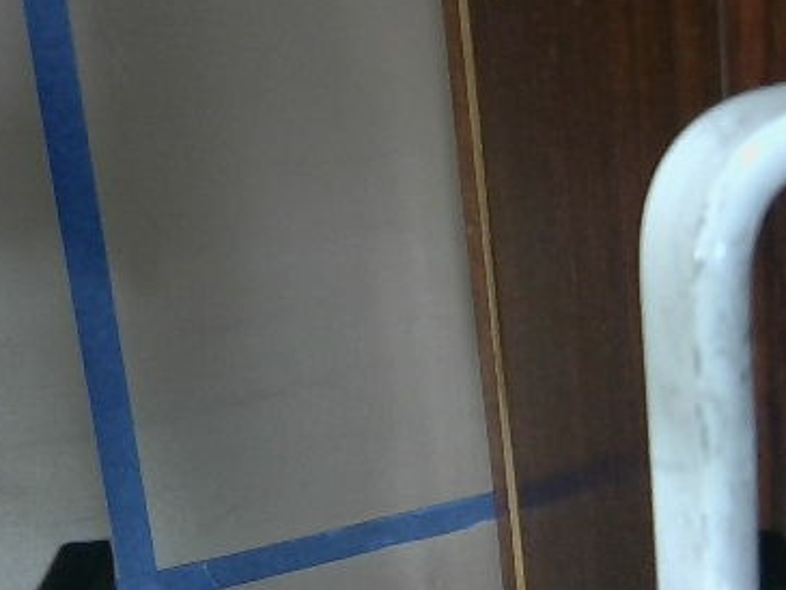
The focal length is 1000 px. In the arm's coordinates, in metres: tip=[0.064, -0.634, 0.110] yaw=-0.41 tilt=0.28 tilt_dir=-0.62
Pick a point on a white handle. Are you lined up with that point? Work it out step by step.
White handle: pixel (752, 143)
Where the gripper would land: (268, 345)
Offset right in the picture ≈ 0.025 m
Offset up in the picture ≈ 0.070 m
Picture right, in the arm's axes = (cos(yaw), sin(yaw)) = (cos(-0.41), sin(-0.41)) = (0.917, -0.399)
Picture up, in the arm's axes = (-sin(yaw), cos(yaw)) = (0.399, 0.917)
Move = offset right × picture right + offset up × picture up = 0.025 × (0.917, -0.399) + 0.070 × (0.399, 0.917) = (0.051, 0.054) m
Goal = tip + move = (0.064, -0.634) + (0.051, 0.054) = (0.115, -0.580) m
Distance to move = √(0.051² + 0.054²) = 0.074 m
Lined up (within 0.02 m)? 0.074 ≥ 0.02, so no
